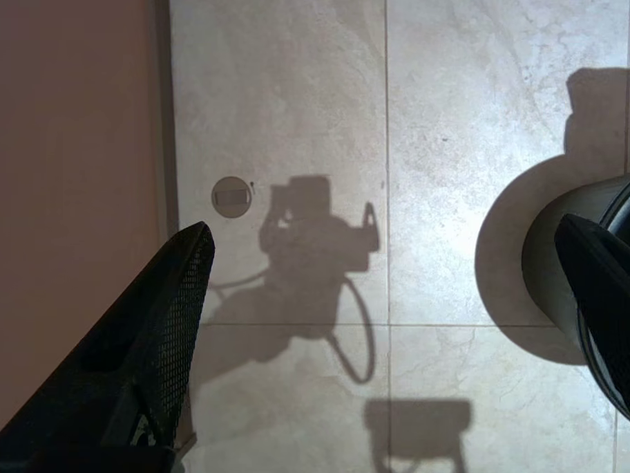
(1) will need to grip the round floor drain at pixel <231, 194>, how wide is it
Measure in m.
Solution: 0.058 m.
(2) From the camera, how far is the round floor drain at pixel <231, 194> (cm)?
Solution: 63.9 cm.
